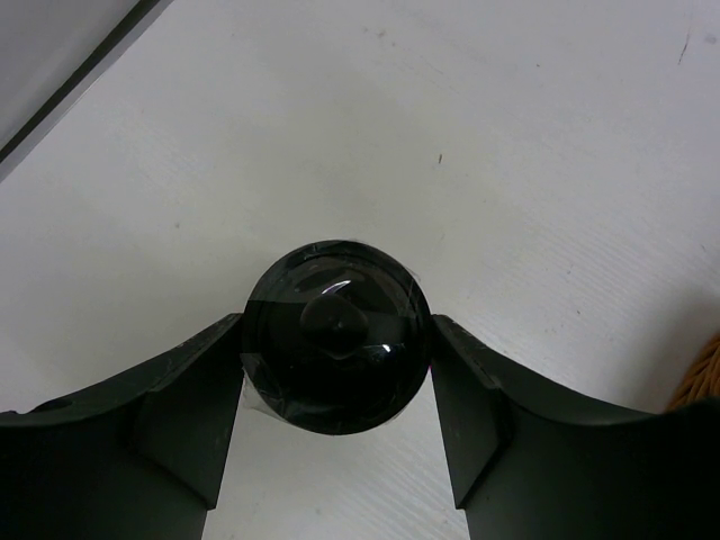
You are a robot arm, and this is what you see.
Input: distance from camera to the spot at column 393, row 95? A rough figure will do.
Output: Roughly 276 mm
Input: distance from camera to the spot at column 172, row 259? A rough figure will do.
Output: Roughly 254 mm
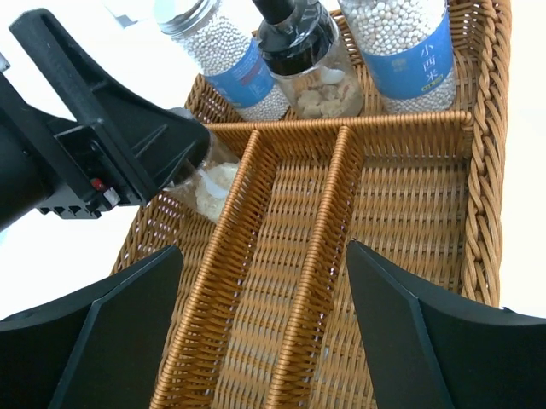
Input: distance from camera to the spot at column 375, row 282? A rough figure will do.
Output: Roughly 108 mm
Input: distance from camera to the spot at column 50, row 196? A rough figure will do.
Output: Roughly 189 mm
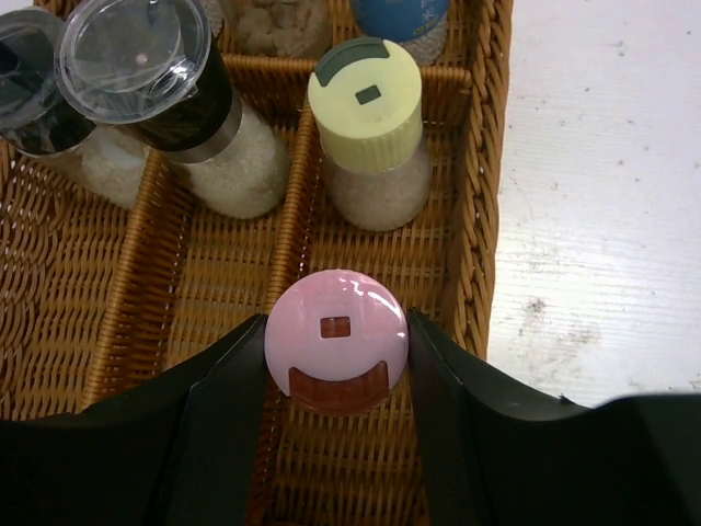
Input: distance from camera to the spot at column 159, row 76? A rough figure will do.
Output: Roughly 155 mm
Input: distance from camera to the spot at column 30, row 412? A rough figure will do.
Output: Roughly 264 mm
